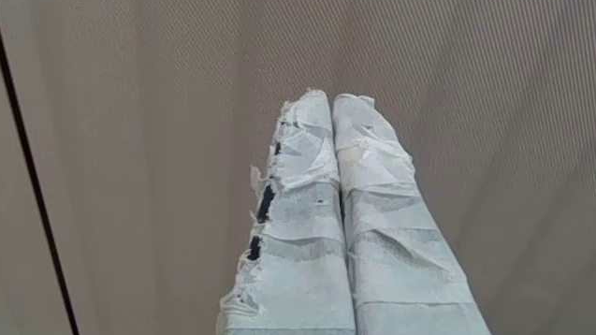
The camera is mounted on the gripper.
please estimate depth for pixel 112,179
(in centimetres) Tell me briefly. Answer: Close to 32.4 cm.
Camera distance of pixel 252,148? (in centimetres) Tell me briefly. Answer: 30.8 cm, roughly.
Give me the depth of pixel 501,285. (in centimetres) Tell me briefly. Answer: 39.4 cm.
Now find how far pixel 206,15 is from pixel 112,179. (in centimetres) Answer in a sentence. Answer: That's roughly 11.7 cm.
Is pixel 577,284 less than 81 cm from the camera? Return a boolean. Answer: True
